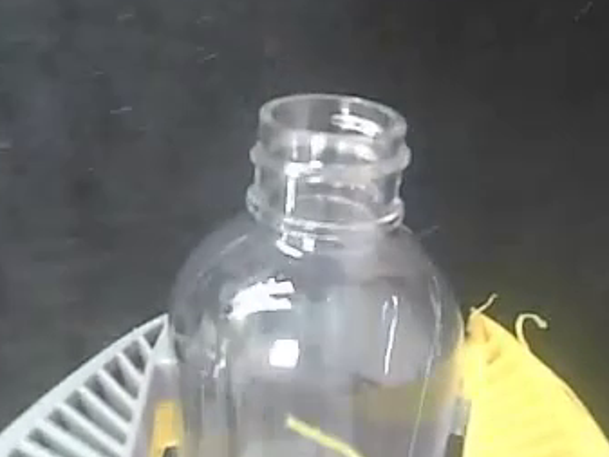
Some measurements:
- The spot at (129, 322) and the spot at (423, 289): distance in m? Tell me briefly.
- Best guess: 0.096 meters.
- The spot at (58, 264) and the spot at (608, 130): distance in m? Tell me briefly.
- Best guess: 0.123 meters.
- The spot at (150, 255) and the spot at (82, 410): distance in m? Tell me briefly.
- Best guess: 0.083 meters.
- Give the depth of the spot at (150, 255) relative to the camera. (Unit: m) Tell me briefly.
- 0.184 meters.
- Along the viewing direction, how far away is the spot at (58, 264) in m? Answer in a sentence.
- It's about 0.186 meters away.
